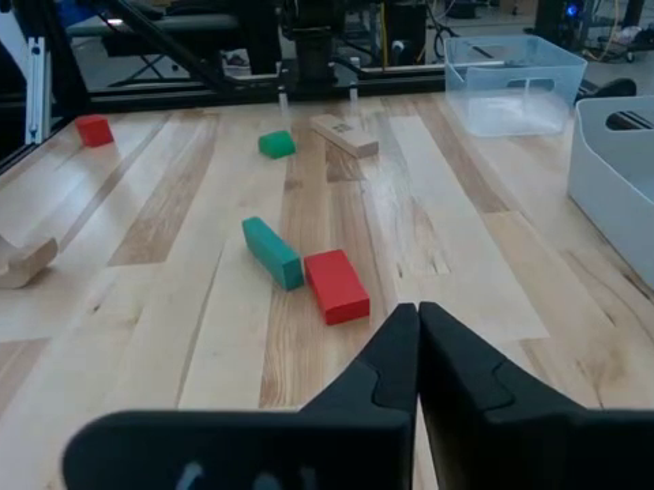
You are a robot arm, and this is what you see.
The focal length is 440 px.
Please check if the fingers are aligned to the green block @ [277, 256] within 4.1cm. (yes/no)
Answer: no
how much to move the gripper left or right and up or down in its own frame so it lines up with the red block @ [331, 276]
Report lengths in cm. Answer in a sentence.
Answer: To line the gripper up with the red block @ [331, 276] in its own frame, it should move 4.0cm left and 7.1cm down.
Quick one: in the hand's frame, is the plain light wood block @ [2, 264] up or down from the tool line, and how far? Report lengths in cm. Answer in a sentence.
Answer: The TCP, moving up or down in the gripper's own frame to center on the plain light wood block @ [2, 264], needs to go 6.9cm down.
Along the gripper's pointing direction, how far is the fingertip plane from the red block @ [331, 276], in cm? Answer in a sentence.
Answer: Projected onto the approach axis, the distance from the fingertips to the red block @ [331, 276] comes to 18.2cm.
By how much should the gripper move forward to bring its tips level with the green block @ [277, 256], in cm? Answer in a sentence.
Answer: The along-axis distance from the fingertips to the green block @ [277, 256] works out to 19.4cm.
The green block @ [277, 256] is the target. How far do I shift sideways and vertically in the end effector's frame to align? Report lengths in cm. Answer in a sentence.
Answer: In the gripper's frame, pointing the fingers straight at the green block @ [277, 256] calls for a shift of 8.0cm left and 6.1cm down.
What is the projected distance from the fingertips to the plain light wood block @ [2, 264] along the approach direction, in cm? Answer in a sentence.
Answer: The approach depth from the fingertips to the plain light wood block @ [2, 264] is about 19.7cm.
